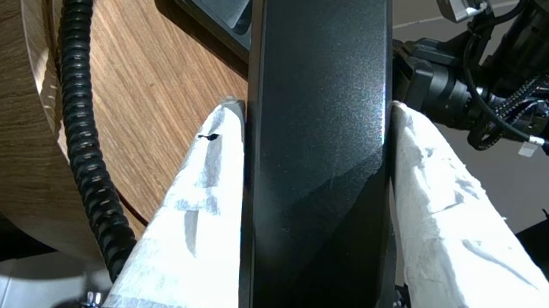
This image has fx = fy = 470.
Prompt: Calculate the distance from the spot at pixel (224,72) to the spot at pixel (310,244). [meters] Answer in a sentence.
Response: Taking depth into account, the spot at pixel (224,72) and the spot at pixel (310,244) are 0.294 m apart.

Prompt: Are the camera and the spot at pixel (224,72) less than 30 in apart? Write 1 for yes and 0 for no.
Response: 1

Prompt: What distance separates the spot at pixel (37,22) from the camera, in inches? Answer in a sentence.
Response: From where the picture was taken, the spot at pixel (37,22) is about 9.9 in away.

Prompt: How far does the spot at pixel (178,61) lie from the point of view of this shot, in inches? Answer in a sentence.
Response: Looking through the camera, the spot at pixel (178,61) is about 13.2 in away.

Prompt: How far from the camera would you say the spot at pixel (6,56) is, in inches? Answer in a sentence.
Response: The camera sees the spot at pixel (6,56) at a depth of 10.2 in.

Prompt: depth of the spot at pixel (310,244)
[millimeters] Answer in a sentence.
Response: From where the picture was taken, the spot at pixel (310,244) is about 98 mm away.

